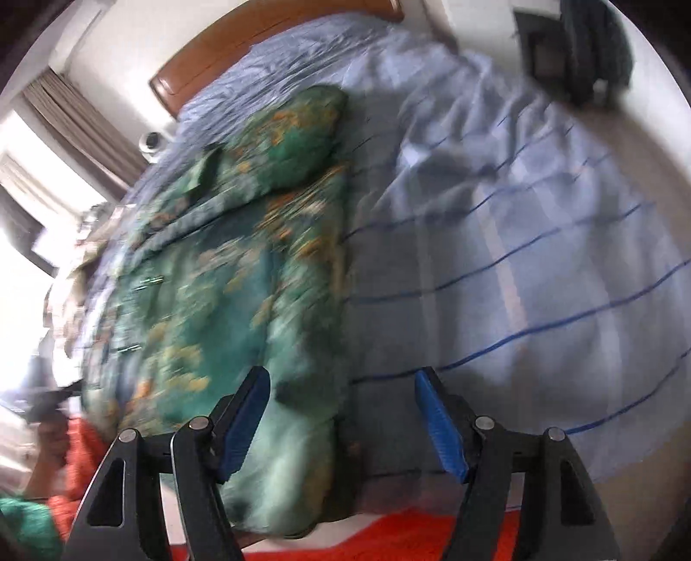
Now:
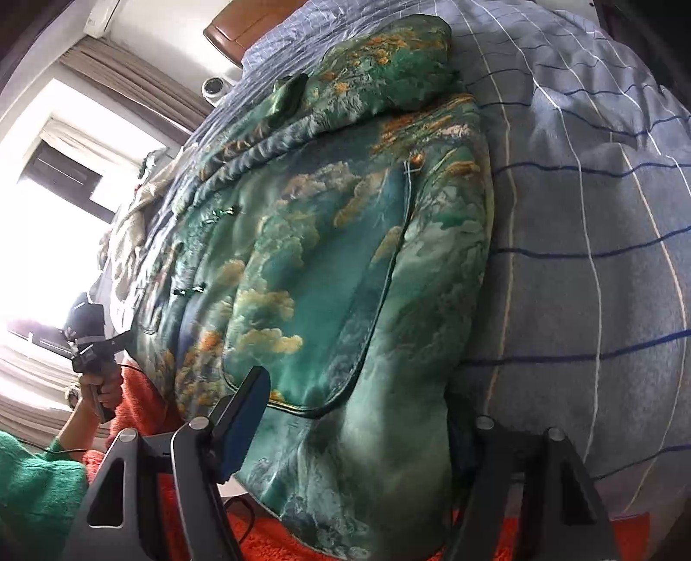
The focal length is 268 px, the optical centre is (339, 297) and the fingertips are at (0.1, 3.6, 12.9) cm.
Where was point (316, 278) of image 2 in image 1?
[214, 336]
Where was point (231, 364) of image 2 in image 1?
[161, 405]
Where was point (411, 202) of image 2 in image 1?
[275, 276]
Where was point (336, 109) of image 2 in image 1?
[237, 190]
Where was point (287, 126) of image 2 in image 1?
[201, 203]
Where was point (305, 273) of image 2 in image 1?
[207, 332]
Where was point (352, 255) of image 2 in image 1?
[237, 318]
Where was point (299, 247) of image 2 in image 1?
[203, 311]
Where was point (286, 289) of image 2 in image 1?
[195, 344]
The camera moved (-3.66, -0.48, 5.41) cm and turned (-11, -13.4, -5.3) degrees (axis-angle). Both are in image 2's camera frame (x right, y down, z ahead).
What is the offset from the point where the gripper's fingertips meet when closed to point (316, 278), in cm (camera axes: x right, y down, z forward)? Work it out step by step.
Same point in image 1: (214, 336)
Lens distortion: too large to triangulate
Estimated depth ≈ 13.6 cm
Right of the camera = (x - centre x) × depth / focal length = (316 - 339) × 13.6 / 268 = -1.2 cm
Down from the camera = (y - centre y) × depth / focal length = (278 - 297) × 13.6 / 268 = -1.0 cm
From the fingertips = (right, down, depth) - fingertips = (-1.2, -1.0, 13.6) - (0.1, 3.6, 12.9) = (-1.3, -4.6, 0.7) cm
Between the fingers? no
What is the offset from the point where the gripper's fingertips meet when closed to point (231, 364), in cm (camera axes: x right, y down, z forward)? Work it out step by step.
Same point in image 1: (161, 405)
Lens distortion: too large to triangulate
Estimated depth ≈ 14.3 cm
Right of the camera ≈ -6.3 cm
Down from the camera ≈ 3.9 cm
From the fingertips = (right, down, depth) - fingertips = (-6.3, 3.9, 14.3) - (0.1, 3.6, 12.9) = (-6.4, 0.3, 1.4) cm
Between the fingers? no
